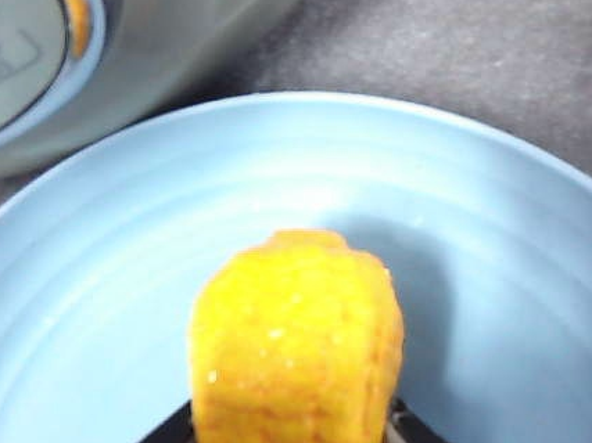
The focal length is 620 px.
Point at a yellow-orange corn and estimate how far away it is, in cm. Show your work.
Pixel: (296, 339)
Edge pixels: (194, 427), (383, 427)
Span in the image = 383 - 194 = 189 px
Actual span ≈ 3.2 cm
Distance from the camera = focal length × actual span / span in the image = 620 × 3.2 / 189 = 10.5 cm
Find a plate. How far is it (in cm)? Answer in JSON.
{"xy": [566, 346], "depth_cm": 12.9}
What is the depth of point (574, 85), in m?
0.146
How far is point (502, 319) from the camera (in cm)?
13.5
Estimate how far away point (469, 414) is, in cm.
13.3
